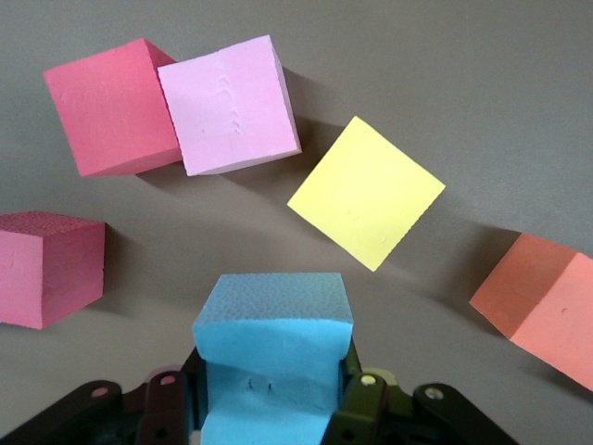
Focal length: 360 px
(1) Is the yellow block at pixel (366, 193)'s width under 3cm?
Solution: Nope.
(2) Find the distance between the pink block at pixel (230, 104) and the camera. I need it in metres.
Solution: ~0.191m.
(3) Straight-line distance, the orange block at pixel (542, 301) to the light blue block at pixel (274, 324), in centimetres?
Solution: ~16.0cm.
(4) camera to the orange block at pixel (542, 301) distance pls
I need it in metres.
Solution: ~0.197m.
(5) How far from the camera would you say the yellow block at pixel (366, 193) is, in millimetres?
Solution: ~193mm.
